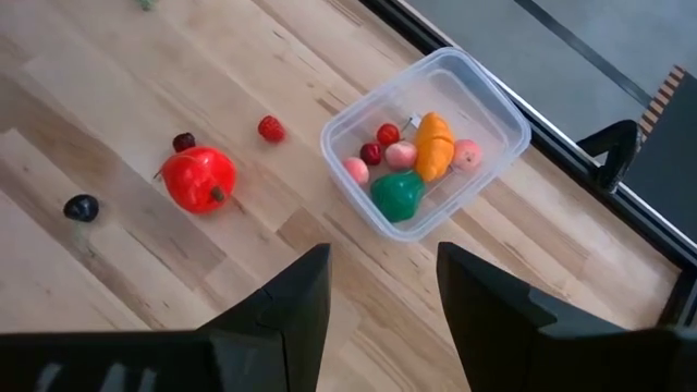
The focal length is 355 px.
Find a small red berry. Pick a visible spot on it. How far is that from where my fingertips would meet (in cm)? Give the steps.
Where the fingertips would meet: pixel (389, 256), depth: about 10.9 cm
Small red berry: pixel (273, 129), depth: about 35.2 cm
Forward = object depth - fingertip depth = 35.2 - 10.9 = 24.3 cm
Right of the fingertips: about -9.3 cm
Down from the fingertips: about -8.4 cm
Straight-line distance = sqrt(forward^2 + right^2 + down^2) = sqrt(24.3^2 + (-9.3)^2 + (-8.4)^2) = 27.3 cm
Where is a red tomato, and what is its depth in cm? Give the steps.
Location: (198, 181)
Edge pixels: (170, 195), (232, 163)
Span in the image = sqrt((232 - 170)^2 + (195 - 163)^2) = 70 px
Actual span: about 5.8 cm
Depth = focal length * actual span / span in the image = 355 * 5.8 / 70 = 29.4 cm
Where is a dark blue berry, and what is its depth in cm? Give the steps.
Location: (80, 207)
Edge pixels: (81, 193), (81, 221)
Span in the image = 221 - 193 = 28 px
Actual span: about 2.4 cm
Depth = focal length * actual span / span in the image = 355 * 2.4 / 28 = 30.4 cm
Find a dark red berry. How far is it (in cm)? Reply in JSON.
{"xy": [183, 141], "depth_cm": 33.4}
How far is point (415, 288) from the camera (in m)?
0.353
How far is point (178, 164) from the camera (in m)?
0.298
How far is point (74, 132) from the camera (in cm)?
33.7
